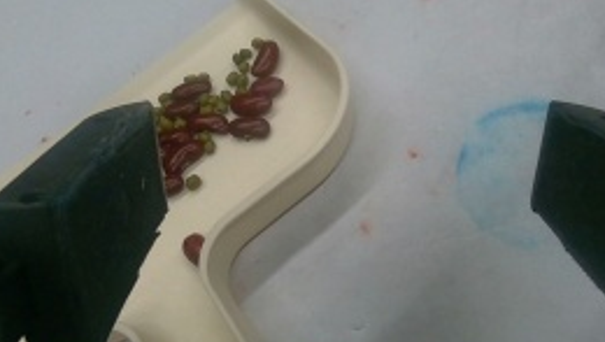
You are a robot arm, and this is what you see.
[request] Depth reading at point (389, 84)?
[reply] Around 17.7 cm.
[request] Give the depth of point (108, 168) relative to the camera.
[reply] Around 8.3 cm.
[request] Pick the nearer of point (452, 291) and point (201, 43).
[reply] Point (452, 291).
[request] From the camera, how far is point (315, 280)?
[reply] Around 14.9 cm.
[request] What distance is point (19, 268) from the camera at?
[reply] Around 7.2 cm.
